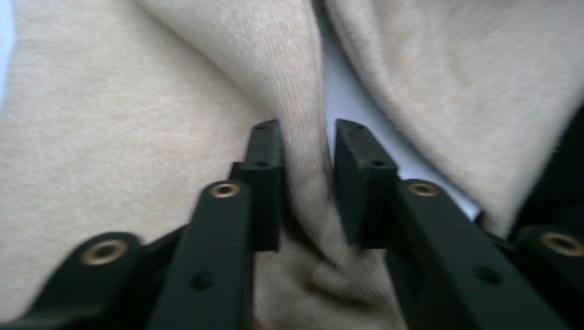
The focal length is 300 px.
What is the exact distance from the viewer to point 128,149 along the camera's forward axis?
122 millimetres

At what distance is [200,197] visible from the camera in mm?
72

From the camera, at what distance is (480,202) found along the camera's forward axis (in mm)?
100

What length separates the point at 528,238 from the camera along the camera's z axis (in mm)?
64

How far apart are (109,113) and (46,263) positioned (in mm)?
64

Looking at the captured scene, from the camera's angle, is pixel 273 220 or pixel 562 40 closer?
pixel 273 220

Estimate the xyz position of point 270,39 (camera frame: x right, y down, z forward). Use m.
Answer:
(-0.007, -0.043, 0.101)

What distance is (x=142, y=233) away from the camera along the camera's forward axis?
0.102 metres

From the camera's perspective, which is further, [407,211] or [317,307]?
[317,307]

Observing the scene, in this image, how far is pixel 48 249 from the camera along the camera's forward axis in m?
0.101

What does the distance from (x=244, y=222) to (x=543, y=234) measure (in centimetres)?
6.6

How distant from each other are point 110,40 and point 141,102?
0.157 feet

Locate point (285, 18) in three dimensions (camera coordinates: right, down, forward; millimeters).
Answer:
(-2, -50, 101)

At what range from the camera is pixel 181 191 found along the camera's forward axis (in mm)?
109

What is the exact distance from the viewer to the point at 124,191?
0.114 metres

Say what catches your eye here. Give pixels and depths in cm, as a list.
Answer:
- sleeve [303,171]: 9.8 cm

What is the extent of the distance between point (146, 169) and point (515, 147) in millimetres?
145

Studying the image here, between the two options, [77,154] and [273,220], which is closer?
[273,220]
